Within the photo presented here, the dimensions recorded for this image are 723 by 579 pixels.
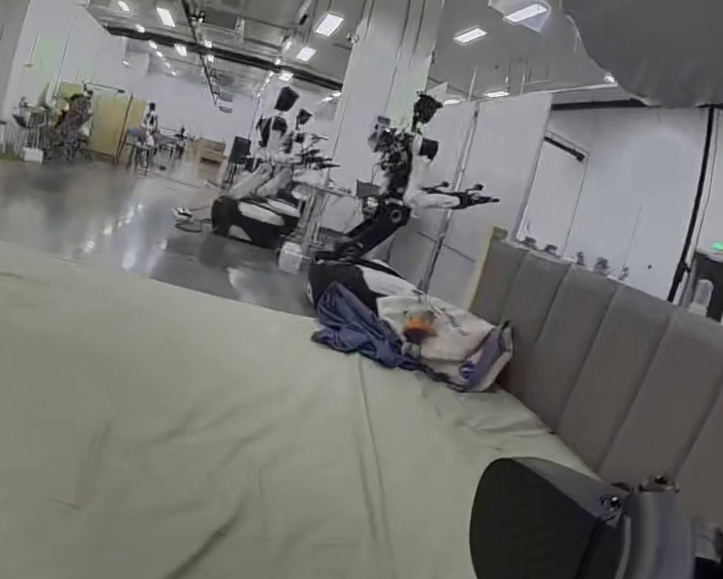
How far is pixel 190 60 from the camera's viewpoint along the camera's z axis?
6.562 metres

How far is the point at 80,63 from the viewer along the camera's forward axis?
18.662 ft

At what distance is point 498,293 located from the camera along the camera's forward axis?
48.86 inches

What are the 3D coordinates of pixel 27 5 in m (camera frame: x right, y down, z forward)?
(-4.751, -4.330, 4.437)

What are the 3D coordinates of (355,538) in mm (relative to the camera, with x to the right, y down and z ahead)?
(10, 288, 480)

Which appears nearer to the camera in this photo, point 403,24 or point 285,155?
point 285,155

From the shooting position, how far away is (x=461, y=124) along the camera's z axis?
3.750 meters

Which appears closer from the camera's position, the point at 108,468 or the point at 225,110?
the point at 108,468

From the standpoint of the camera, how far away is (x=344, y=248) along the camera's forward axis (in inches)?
113.49

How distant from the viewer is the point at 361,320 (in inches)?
45.63

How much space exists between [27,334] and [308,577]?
56.1 cm

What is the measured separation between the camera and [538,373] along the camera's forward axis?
1042 millimetres

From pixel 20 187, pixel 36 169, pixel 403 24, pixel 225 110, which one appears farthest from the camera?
pixel 225 110

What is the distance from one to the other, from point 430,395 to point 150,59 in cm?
767.3

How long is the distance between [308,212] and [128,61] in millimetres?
4591

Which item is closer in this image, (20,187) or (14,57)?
(20,187)

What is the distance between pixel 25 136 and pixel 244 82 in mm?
3799

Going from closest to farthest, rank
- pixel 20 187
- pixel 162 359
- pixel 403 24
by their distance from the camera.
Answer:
1. pixel 162 359
2. pixel 20 187
3. pixel 403 24

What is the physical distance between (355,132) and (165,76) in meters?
3.527

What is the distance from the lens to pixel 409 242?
4.336 meters

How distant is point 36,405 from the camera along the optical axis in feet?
1.468

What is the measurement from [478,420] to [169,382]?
619mm

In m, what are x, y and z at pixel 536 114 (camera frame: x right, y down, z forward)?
(1.231, -1.102, 2.774)
